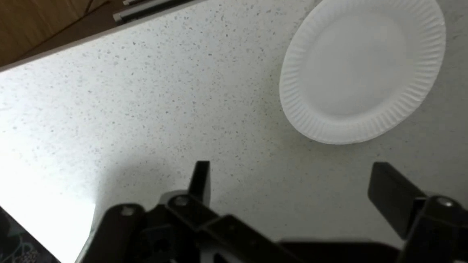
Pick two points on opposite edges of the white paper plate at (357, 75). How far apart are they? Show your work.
True size ≈ 22.4 cm
Edges: (281, 69), (439, 69)
Size in pixels = 439 - 281 = 158 px
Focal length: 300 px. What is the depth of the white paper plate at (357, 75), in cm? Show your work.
Distance = focal length · true size / size in pixels = 300 · 22.4 / 158 = 42.5 cm
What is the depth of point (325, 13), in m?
0.354
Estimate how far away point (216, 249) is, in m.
0.087
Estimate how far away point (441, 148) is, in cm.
49.4
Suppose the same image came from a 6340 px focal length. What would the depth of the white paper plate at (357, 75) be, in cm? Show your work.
Distance = focal length · true size / size in pixels = 6340 · 22.4 / 158 = 898.8 cm
